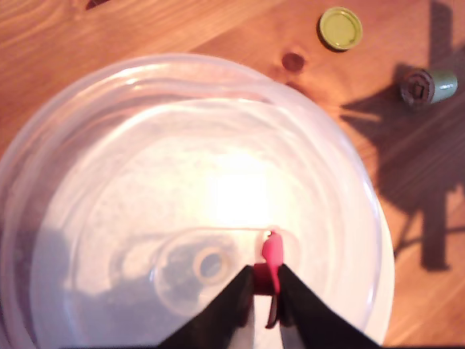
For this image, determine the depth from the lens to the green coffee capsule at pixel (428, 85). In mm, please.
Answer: 242
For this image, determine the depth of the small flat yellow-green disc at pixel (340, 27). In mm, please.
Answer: 251
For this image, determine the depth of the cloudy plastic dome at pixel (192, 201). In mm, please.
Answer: 192
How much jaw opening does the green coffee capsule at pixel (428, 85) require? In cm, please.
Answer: 2
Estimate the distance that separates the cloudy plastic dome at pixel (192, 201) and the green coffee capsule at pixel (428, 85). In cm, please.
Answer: 17
